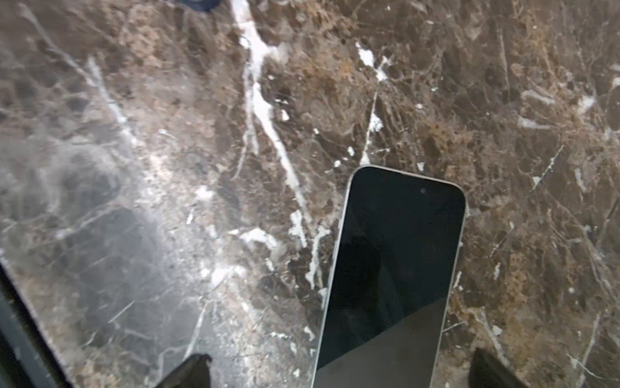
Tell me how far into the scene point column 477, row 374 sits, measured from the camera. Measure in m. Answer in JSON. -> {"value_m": 0.080}
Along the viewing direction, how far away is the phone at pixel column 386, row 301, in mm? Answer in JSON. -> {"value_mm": 165}
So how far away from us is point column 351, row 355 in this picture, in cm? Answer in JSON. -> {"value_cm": 16.5}
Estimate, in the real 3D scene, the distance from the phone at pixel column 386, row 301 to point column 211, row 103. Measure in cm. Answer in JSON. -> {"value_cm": 14.5}
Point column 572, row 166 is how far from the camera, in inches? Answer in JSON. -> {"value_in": 6.7}
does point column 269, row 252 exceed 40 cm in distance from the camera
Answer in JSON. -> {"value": false}
